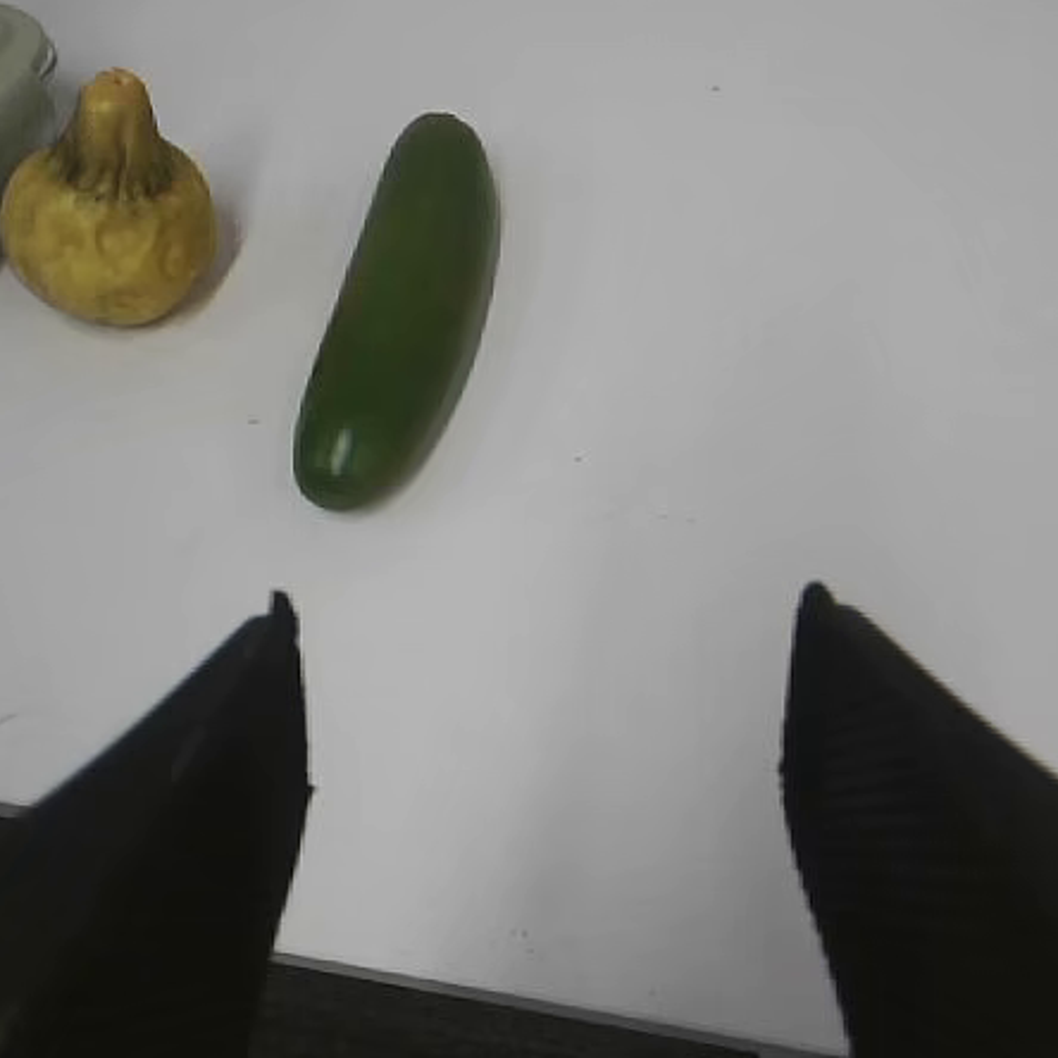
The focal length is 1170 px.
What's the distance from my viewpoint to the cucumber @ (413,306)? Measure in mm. 395 millimetres or so.
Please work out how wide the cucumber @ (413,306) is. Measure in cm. I'd put it at 5.2 centimetres.
